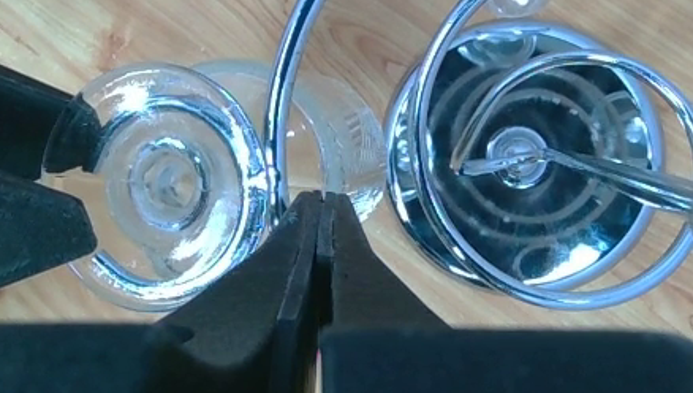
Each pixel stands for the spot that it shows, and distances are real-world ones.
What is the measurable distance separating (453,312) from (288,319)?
310 millimetres

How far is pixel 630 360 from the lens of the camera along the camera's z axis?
34 millimetres

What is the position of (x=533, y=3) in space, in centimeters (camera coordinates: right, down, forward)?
(10.0, -10.2, 35.1)

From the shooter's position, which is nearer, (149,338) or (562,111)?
(149,338)

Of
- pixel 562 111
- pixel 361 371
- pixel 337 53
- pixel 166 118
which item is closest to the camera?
pixel 361 371

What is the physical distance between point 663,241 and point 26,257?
0.315 m

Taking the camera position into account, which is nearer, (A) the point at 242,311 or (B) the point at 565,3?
(A) the point at 242,311

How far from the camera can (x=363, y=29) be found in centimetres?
38.1

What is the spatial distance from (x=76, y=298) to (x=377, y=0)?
25.8cm

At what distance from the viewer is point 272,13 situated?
392mm

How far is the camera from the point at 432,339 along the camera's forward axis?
0.035 m

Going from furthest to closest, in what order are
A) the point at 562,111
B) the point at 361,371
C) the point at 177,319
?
1. the point at 562,111
2. the point at 177,319
3. the point at 361,371

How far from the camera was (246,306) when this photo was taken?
0.087 meters

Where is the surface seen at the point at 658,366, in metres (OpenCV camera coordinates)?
(0.015, 0.008, 0.034)

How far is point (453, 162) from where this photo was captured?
0.355 meters

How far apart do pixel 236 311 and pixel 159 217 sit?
0.074 metres

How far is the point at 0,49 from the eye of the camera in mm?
432

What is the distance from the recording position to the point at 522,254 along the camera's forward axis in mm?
356

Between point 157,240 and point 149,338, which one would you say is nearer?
point 149,338

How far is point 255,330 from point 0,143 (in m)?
0.111

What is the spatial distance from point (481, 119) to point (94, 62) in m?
0.242

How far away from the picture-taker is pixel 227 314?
0.084 m

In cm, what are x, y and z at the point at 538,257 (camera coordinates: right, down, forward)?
(9.9, 3.1, 35.5)
